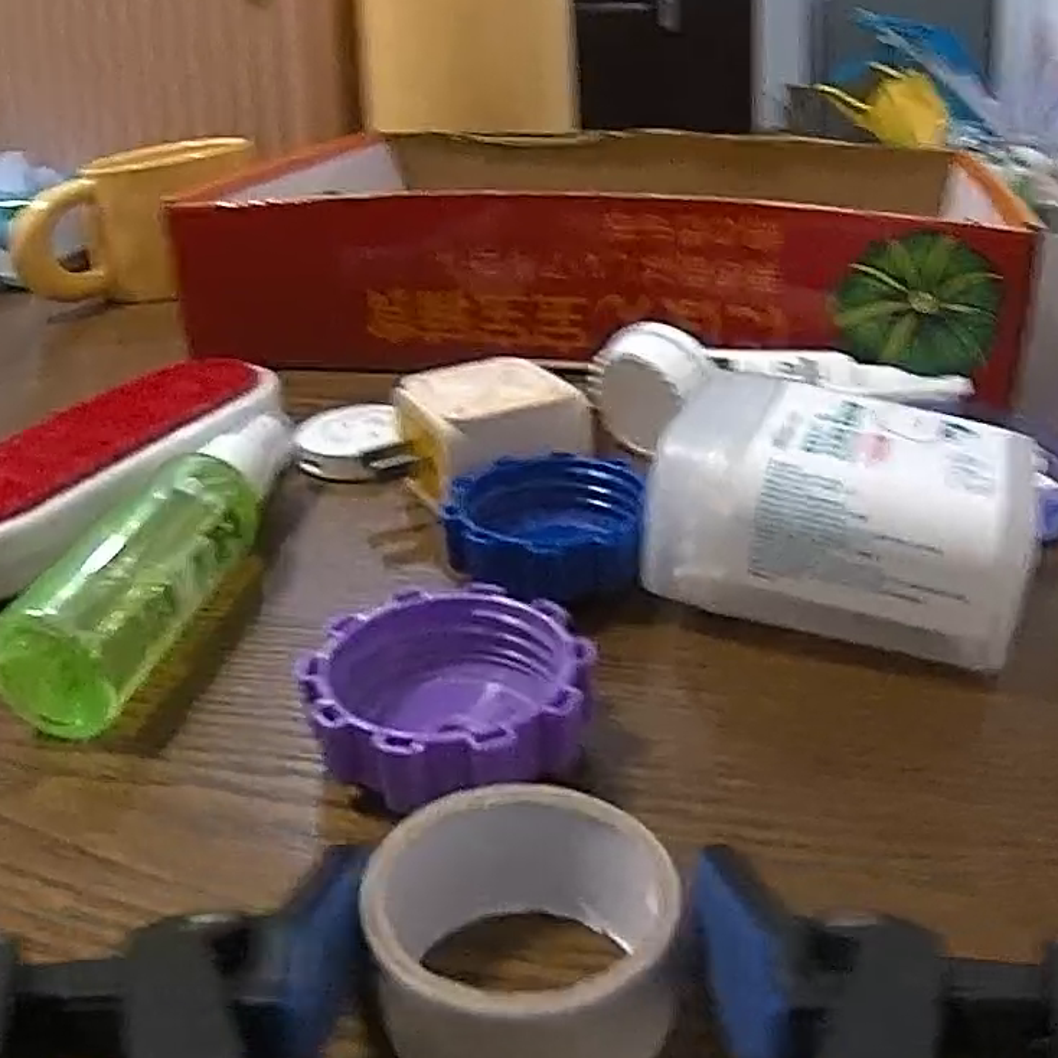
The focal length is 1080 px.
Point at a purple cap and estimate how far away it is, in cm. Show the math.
Position in the image: (441, 686)
Edge pixels: (311, 726), (594, 660)
Span in pixels = √((594 − 311)² + (726 − 660)²) = 291 px
Actual span ≈ 5.3 cm
Distance = focal length × actual span ÷ span in pixels = 1080 × 5.3 ÷ 291 = 19.7 cm
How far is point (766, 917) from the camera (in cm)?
10.7
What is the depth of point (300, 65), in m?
0.615
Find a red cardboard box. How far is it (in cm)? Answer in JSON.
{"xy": [603, 267], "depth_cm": 35.8}
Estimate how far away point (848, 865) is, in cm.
18.0
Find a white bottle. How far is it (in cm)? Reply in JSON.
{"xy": [846, 505], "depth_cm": 21.4}
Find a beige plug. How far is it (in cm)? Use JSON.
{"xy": [479, 423], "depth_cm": 27.7}
